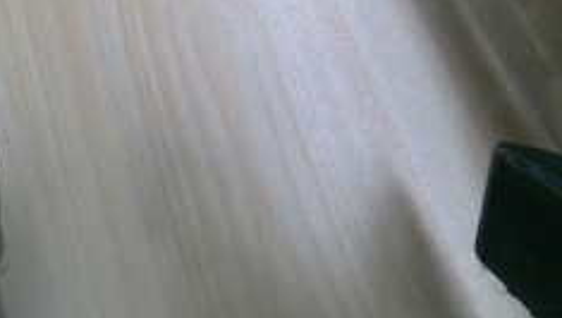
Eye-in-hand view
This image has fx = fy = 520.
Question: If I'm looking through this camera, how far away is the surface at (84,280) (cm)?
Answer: around 12 centimetres

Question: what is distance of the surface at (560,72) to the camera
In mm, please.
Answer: around 138 millimetres

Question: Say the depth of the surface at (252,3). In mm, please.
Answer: around 138 millimetres

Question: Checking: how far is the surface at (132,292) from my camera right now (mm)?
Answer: around 125 millimetres

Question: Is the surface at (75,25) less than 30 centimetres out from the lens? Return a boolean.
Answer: true

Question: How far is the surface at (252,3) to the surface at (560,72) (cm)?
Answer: around 8 centimetres

